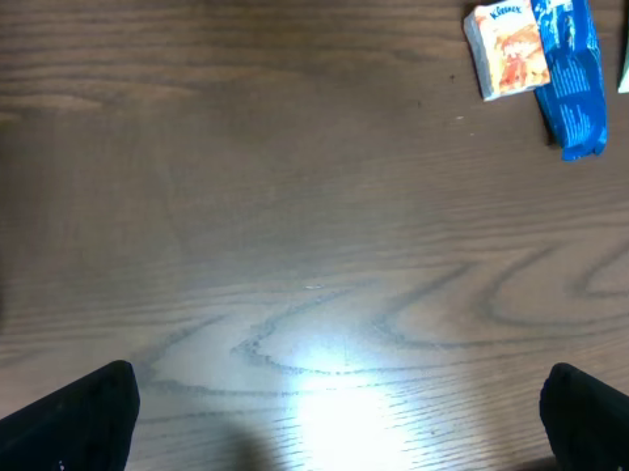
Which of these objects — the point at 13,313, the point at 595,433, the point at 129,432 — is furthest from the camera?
the point at 13,313

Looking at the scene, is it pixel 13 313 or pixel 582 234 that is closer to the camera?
pixel 13 313

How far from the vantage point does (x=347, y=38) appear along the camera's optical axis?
1.163ft

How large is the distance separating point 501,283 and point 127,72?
0.359 metres

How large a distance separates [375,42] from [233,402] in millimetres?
324

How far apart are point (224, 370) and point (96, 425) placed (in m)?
0.284

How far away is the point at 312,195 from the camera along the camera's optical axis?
0.356 meters

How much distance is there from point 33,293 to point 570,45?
48.3cm

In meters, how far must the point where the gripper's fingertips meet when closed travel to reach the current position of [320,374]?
0.280

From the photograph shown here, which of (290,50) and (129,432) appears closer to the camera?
(129,432)

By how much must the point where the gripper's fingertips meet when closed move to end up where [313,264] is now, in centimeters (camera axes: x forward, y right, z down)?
(26.3, -0.4, -0.9)

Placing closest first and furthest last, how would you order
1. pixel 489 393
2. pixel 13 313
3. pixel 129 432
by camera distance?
1. pixel 129 432
2. pixel 13 313
3. pixel 489 393

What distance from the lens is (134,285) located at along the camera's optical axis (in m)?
0.348

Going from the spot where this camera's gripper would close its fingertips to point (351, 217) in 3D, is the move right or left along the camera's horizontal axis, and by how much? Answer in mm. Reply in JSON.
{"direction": "right", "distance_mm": 28}

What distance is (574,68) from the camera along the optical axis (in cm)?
34.5

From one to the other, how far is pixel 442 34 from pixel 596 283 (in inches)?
10.48

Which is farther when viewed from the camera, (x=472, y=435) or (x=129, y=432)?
(x=472, y=435)

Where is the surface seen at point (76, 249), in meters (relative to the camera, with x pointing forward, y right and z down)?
(0.344, -0.187, 0.011)

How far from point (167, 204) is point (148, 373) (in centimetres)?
13.8

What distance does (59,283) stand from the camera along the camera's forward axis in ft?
1.126

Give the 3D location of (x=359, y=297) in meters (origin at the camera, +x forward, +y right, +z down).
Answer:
(0.362, 0.039, 0.053)

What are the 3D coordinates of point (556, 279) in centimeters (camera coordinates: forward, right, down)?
(37.5, 22.1, 4.0)

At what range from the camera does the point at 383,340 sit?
0.365m

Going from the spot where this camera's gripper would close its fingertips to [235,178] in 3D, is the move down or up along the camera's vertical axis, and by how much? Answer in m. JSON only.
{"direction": "up", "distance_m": 0.081}

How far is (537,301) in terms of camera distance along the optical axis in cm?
37.5

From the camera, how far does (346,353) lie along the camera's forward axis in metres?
0.363

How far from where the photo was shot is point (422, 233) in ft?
1.196
